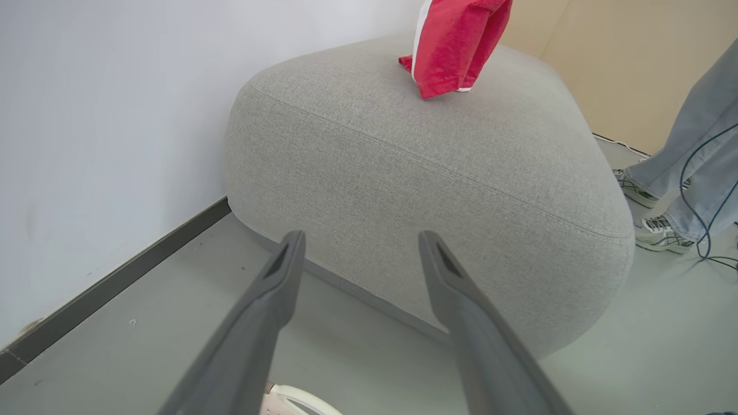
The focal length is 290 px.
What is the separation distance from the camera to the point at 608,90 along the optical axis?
4.696 feet

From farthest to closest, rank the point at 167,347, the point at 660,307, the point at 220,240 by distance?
the point at 660,307 → the point at 220,240 → the point at 167,347

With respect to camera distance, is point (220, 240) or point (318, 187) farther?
point (220, 240)

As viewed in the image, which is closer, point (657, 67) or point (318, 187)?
point (318, 187)

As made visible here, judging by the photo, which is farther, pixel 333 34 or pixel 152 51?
pixel 333 34

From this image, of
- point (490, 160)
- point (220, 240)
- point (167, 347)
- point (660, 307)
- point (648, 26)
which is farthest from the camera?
point (648, 26)

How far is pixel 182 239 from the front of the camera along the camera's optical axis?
538mm

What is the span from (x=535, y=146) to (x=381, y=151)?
0.599 ft

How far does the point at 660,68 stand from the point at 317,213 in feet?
6.15

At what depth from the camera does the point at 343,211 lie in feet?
1.18

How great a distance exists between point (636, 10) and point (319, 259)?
1825mm

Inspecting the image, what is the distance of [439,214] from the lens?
31.7cm

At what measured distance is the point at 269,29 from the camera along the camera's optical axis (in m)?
0.50

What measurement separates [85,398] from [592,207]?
0.64m

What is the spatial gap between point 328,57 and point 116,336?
1.708ft

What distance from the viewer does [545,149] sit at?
33.4cm

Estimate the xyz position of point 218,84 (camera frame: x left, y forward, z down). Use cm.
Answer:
(24.8, 46.0, -20.4)

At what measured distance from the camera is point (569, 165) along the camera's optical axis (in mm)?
324

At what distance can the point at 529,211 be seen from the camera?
29.6 centimetres

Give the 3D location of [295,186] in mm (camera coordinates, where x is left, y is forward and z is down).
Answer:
(96, 372, -27)

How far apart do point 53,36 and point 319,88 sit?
0.884 feet

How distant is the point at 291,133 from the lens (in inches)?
13.79

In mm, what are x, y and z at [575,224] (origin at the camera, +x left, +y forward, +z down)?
(-212, 291, 17)
